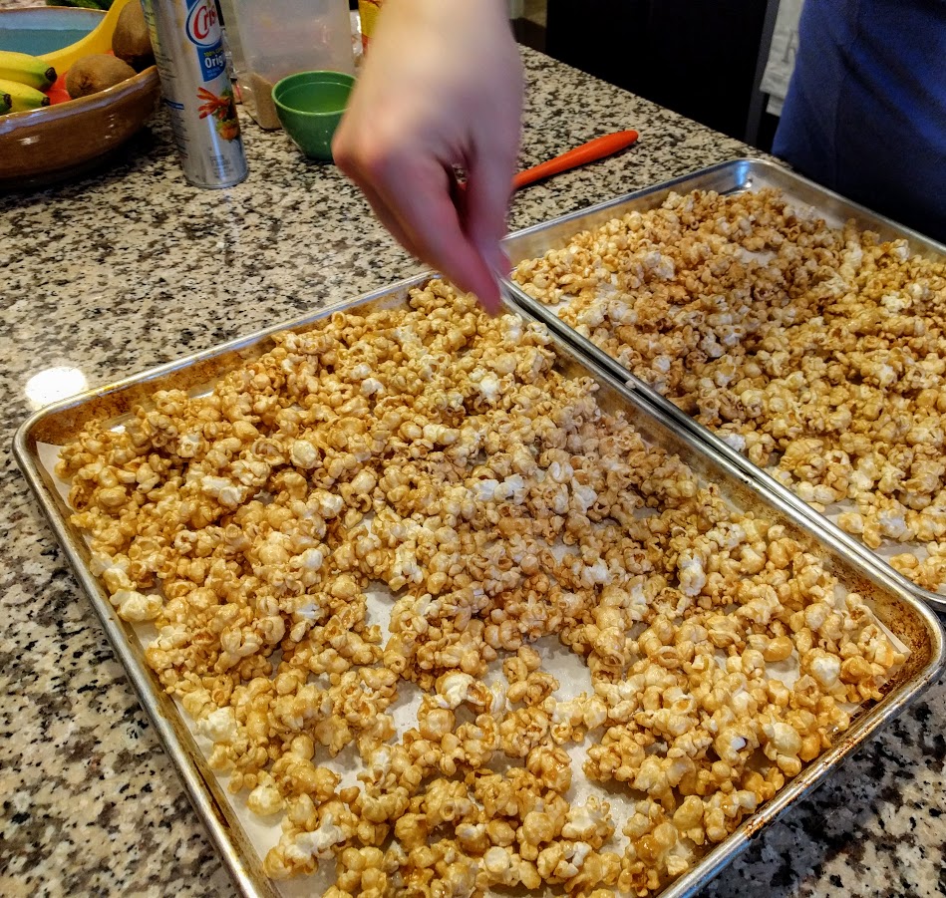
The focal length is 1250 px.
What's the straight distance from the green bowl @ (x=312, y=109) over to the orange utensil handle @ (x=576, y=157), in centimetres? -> 25.3
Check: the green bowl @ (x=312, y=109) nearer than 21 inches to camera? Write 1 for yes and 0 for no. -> 0
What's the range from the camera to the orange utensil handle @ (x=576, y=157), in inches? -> 46.3
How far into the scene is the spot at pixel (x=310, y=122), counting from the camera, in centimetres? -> 114.0
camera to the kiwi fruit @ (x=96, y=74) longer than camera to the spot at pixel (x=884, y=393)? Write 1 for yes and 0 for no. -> 1
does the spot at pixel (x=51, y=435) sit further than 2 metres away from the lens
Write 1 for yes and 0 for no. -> 0
